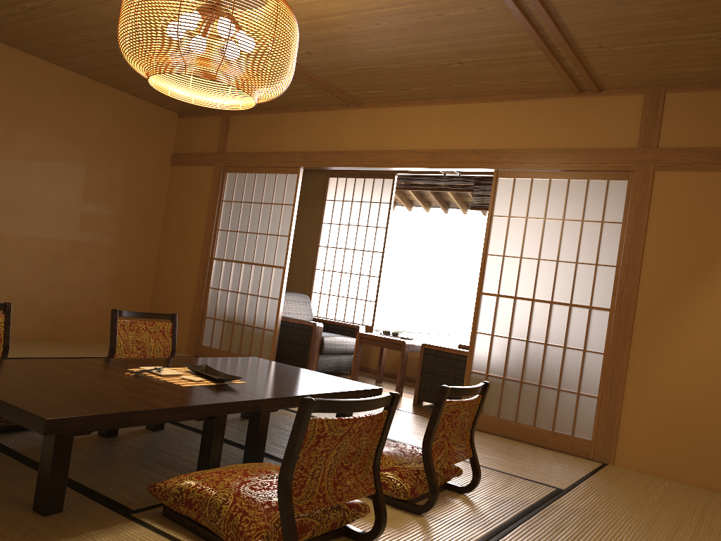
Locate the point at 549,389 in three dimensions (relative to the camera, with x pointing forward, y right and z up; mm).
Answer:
(6822, 2066, -1168)

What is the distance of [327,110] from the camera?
563 cm

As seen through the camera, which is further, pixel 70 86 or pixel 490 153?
pixel 70 86

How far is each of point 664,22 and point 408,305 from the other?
10768 mm

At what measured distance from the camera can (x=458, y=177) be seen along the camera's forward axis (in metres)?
6.78

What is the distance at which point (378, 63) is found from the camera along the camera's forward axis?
14.5 feet

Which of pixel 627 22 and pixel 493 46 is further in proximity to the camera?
pixel 493 46

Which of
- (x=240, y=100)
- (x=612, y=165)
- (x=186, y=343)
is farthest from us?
(x=186, y=343)

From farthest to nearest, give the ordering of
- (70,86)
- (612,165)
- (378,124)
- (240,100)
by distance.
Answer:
(70,86)
(378,124)
(612,165)
(240,100)

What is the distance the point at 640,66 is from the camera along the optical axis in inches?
151

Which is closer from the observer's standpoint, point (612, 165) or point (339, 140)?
point (612, 165)

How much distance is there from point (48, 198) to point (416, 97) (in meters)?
3.43

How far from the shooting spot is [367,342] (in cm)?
586

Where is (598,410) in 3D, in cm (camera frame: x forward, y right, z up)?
(415, 158, -85)

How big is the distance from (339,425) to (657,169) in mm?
3142

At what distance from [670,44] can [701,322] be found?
5.45 feet

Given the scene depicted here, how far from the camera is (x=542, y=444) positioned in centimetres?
433

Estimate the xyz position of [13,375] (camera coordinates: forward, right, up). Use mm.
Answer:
(2449, -1363, -364)

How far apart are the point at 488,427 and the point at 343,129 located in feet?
9.23

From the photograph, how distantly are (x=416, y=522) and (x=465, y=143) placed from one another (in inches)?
125

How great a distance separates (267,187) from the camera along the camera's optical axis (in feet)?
32.4

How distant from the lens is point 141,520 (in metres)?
2.13

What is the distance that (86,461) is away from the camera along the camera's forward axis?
264 cm
